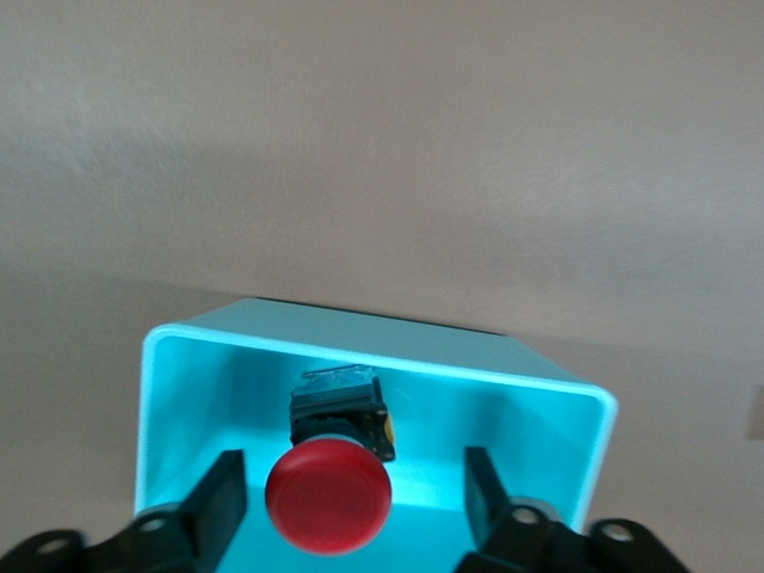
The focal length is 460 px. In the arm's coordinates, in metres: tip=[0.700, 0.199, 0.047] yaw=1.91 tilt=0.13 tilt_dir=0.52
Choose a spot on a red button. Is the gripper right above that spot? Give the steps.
Red button: pixel (327, 494)
Spot straight below the gripper: (356, 466)
Gap right in the picture ≈ -0.009 m
Gap up in the picture ≈ 0.002 m
Picture right, in the arm's axes = (cos(yaw), sin(yaw)) = (cos(1.91), sin(1.91)) = (-0.333, 0.943)
Picture up, in the arm's axes = (-sin(yaw), cos(yaw)) = (-0.943, -0.333)
Move = gap right * picture right + gap up * picture up = -0.009 * (-0.333, 0.943) + 0.002 * (-0.943, -0.333) = (0.001, -0.009) m
Target = tip + move = (0.700, 0.199) + (0.001, -0.009) = (0.701, 0.190) m
Distance to move = sqrt(0.001^2 + (-0.009)^2) = 0.009 m
Lined up (within 0.02 m)? 0.009 < 0.02, so yes
